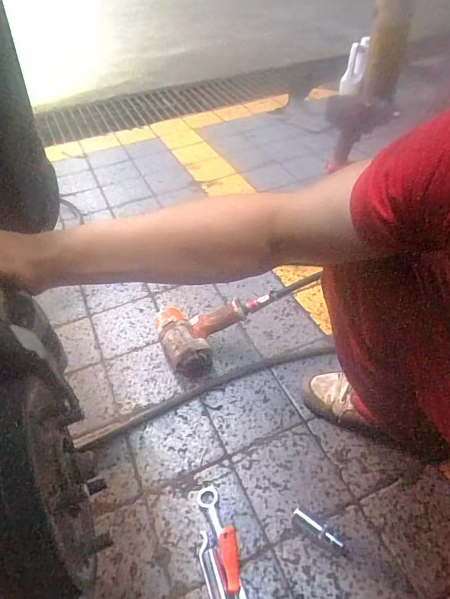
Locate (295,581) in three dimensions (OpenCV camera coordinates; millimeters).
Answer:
(102, 406, 594)

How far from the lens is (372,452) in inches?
28.50

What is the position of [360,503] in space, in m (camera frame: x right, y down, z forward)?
(0.218, 0.326, 0.663)

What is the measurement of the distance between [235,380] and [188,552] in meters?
0.314

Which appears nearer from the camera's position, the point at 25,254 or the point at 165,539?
the point at 25,254

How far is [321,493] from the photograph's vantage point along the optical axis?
0.677 m

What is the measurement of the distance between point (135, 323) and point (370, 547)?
642 millimetres

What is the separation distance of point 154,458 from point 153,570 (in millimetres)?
172

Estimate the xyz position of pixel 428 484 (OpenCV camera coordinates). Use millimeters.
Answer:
(334, 303, 677)

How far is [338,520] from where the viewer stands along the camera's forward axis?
0.647m

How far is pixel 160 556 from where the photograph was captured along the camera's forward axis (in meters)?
0.628

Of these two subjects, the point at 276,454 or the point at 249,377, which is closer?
the point at 276,454

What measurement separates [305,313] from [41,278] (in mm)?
704

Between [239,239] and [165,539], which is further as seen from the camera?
[165,539]

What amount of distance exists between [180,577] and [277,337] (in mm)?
483

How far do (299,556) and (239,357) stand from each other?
0.381 m

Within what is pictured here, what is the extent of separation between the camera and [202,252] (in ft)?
1.402

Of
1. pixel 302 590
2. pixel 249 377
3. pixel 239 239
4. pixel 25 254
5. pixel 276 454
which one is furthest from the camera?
pixel 249 377

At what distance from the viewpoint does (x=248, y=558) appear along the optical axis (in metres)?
0.617

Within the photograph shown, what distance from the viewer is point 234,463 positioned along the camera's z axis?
72.1cm

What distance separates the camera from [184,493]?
2.259 ft

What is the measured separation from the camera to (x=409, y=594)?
57.4 cm

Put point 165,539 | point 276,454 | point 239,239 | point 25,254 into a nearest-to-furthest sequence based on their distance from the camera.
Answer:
point 25,254 < point 239,239 < point 165,539 < point 276,454
